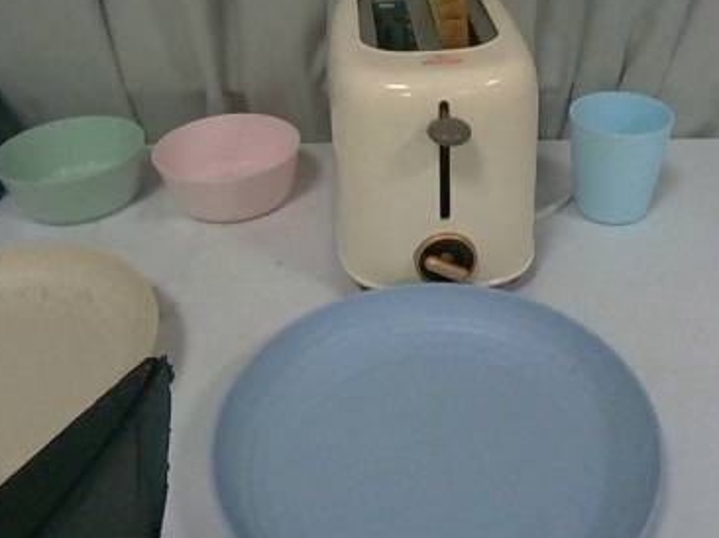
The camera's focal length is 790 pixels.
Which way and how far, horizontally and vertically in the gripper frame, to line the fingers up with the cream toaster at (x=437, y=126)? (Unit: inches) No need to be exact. Shift 1 in right and 5 in down.
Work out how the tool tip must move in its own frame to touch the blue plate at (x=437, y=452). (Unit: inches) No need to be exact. It's 1 in right, 10 in down and 8 in forward in the gripper's frame.
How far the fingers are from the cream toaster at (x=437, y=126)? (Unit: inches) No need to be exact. Around 14 in to the cream toaster at (x=437, y=126).
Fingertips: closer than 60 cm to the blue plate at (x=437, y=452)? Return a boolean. True
